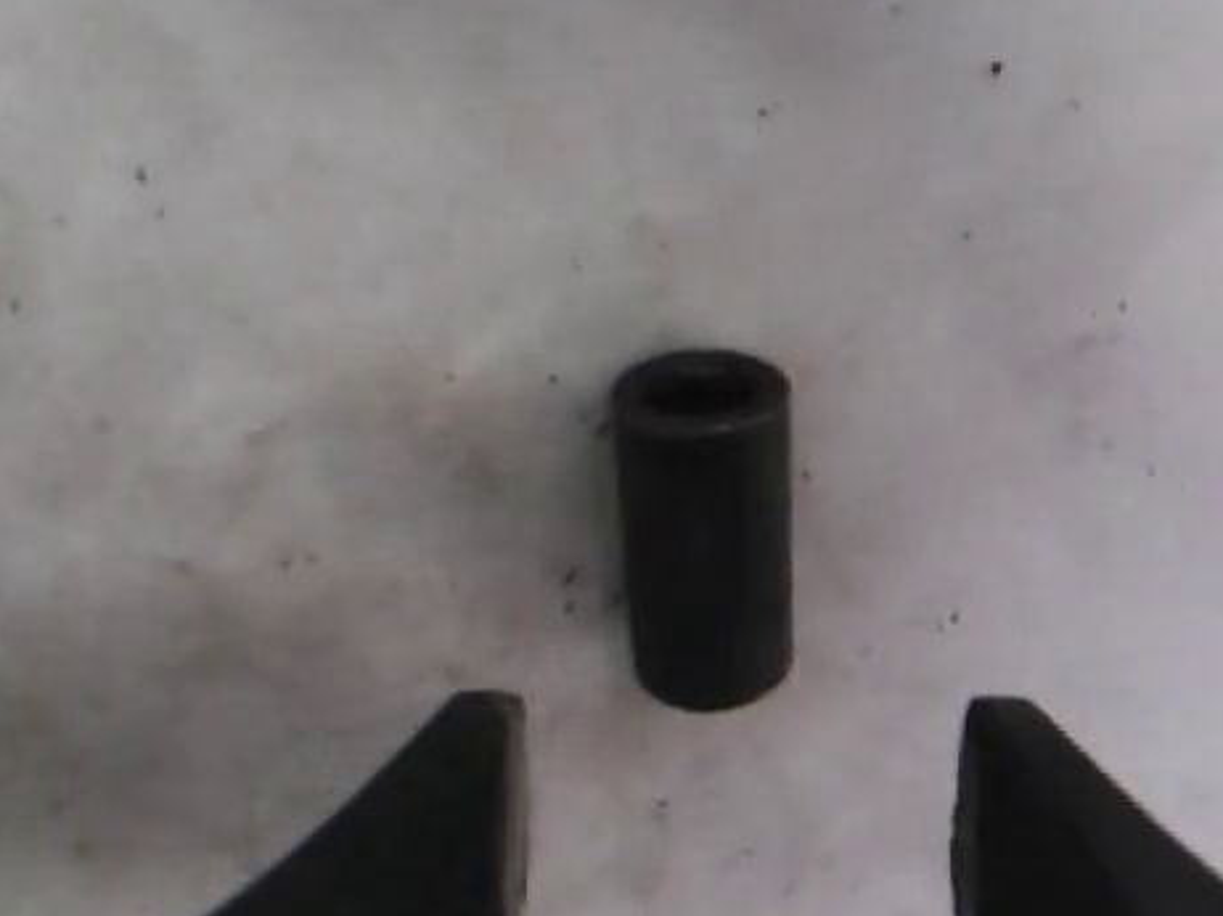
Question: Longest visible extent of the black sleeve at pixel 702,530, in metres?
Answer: 0.040 m

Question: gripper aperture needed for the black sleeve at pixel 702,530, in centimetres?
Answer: 1.9 cm

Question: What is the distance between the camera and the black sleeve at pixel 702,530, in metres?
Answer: 0.133 m

